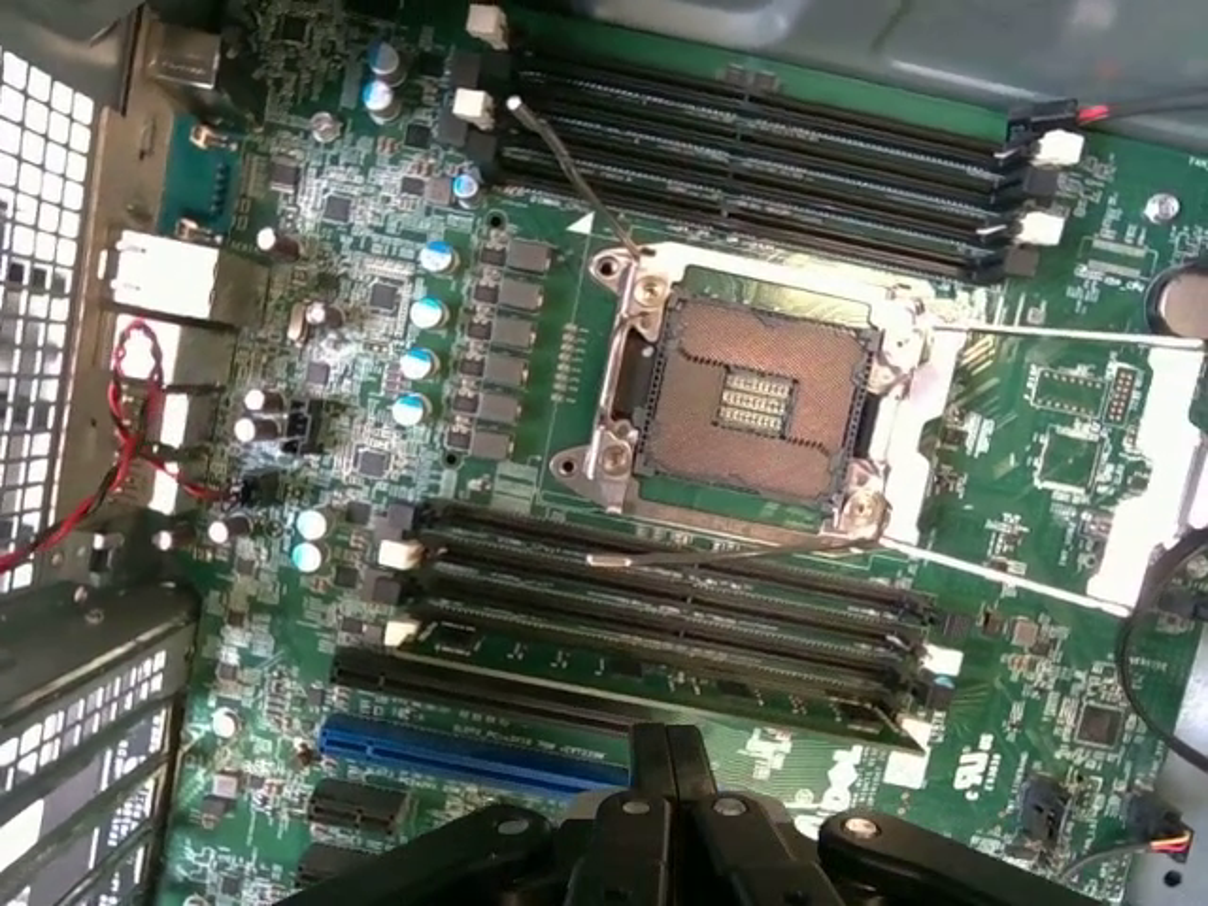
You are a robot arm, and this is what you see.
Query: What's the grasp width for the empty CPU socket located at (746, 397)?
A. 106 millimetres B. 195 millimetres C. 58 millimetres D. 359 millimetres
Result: C. 58 millimetres
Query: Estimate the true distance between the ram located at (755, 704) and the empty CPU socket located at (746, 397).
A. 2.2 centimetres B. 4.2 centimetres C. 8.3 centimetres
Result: C. 8.3 centimetres
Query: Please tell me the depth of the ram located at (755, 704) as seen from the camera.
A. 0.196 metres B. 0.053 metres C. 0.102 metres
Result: A. 0.196 metres
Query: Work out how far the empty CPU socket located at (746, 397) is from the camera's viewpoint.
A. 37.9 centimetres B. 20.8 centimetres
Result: B. 20.8 centimetres
